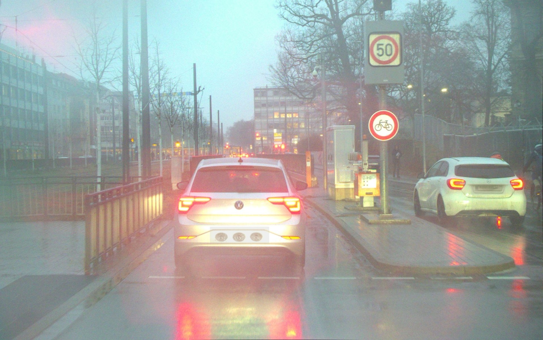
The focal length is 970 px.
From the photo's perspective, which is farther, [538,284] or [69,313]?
[69,313]

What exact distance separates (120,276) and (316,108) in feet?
27.3

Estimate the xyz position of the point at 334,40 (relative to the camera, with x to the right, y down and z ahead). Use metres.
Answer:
(1.28, -2.46, 19.00)

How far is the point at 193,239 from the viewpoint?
11688mm

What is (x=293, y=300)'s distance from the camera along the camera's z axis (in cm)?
1157

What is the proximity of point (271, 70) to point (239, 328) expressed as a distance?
8456 millimetres

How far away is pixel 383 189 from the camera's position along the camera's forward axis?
899 inches

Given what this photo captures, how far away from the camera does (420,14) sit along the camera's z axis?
18.8 metres

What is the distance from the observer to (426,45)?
743 inches

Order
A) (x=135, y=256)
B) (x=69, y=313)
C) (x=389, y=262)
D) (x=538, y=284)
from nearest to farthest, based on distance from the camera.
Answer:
(x=538, y=284) < (x=69, y=313) < (x=389, y=262) < (x=135, y=256)

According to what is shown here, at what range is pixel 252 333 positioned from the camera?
11.6 metres

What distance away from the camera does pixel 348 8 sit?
18.9 meters

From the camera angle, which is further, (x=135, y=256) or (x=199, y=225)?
(x=135, y=256)

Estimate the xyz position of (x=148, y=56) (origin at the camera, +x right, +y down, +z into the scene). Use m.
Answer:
(-4.29, -3.83, 34.16)

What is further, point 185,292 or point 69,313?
point 185,292

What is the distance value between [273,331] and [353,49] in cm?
870

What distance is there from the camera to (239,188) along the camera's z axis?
11.7 meters

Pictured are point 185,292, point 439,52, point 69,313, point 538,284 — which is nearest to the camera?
point 538,284

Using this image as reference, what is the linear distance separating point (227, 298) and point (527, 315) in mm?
6511

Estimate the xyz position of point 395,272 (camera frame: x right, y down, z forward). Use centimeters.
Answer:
(159, 132, 1222)

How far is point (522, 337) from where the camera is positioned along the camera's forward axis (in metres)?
5.27

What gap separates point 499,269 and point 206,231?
6652mm

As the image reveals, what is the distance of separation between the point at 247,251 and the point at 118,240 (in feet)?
9.31
